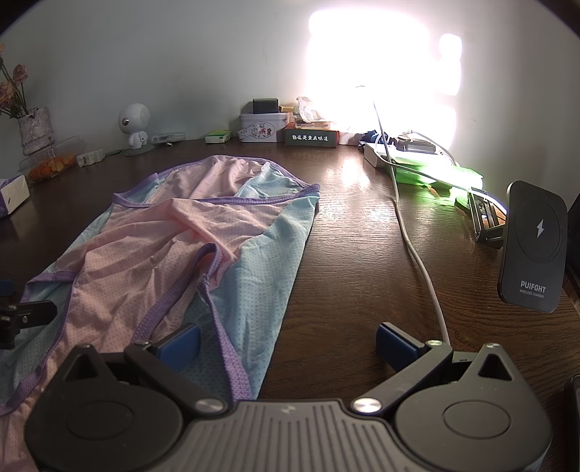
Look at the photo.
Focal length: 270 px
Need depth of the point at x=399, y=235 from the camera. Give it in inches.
approximately 9.7 in
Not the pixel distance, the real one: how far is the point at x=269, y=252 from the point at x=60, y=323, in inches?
approximately 7.3 in
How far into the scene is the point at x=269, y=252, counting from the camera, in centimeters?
approximately 21.4 cm
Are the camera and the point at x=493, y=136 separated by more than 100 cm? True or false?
false
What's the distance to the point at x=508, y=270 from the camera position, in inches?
approximately 5.4 in
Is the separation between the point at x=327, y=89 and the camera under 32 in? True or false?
true
